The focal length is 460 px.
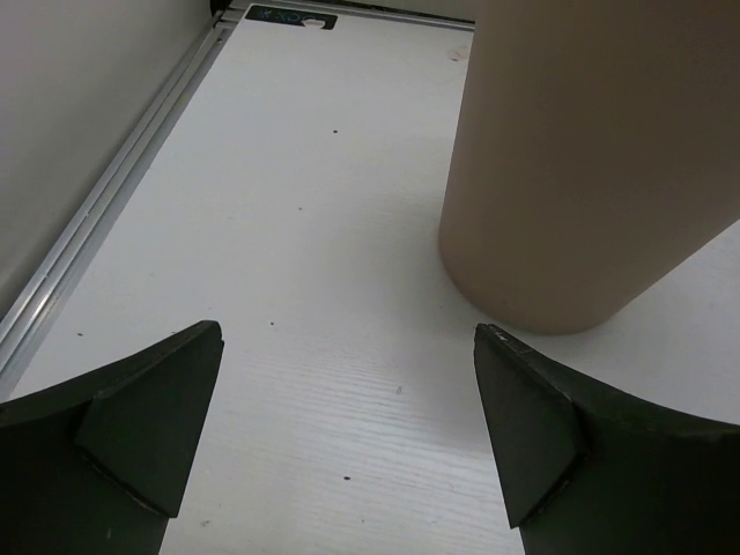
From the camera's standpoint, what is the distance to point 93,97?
431 mm

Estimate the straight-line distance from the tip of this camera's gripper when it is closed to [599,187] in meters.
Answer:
0.140

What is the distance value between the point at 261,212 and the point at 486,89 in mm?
224

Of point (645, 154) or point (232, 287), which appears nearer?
point (645, 154)

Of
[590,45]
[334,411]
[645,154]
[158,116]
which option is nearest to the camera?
[590,45]

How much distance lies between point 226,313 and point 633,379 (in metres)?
0.296

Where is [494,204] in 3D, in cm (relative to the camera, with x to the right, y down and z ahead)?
(7.6, -4.4, 25.9)

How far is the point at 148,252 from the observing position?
36.3cm

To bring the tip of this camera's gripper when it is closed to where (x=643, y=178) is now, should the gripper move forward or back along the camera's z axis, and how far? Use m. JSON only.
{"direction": "forward", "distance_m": 0.043}

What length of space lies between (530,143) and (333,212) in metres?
0.206

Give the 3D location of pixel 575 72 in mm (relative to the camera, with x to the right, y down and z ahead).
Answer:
(82, -80, 172)

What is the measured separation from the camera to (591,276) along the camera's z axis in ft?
0.858

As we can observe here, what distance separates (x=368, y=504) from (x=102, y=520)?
0.216 metres

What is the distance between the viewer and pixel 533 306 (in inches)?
12.08

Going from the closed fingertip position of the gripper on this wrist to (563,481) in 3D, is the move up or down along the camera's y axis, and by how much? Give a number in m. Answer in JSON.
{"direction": "down", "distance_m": 0.020}

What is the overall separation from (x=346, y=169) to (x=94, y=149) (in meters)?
0.256

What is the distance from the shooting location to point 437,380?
0.314 metres

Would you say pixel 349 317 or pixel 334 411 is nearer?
pixel 334 411

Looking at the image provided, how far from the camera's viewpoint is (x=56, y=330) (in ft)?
1.070

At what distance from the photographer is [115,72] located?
453mm

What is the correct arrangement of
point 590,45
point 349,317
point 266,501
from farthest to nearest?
point 349,317 → point 266,501 → point 590,45

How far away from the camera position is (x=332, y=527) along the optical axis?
26.5cm

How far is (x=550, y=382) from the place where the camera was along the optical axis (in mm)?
93

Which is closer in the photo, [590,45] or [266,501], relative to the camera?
[590,45]

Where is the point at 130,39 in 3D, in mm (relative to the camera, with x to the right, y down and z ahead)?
(-239, -250, 465)

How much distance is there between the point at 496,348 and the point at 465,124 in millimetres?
175

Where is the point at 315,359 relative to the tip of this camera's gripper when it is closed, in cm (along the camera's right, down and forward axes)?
(-2.7, 3.8, 17.0)
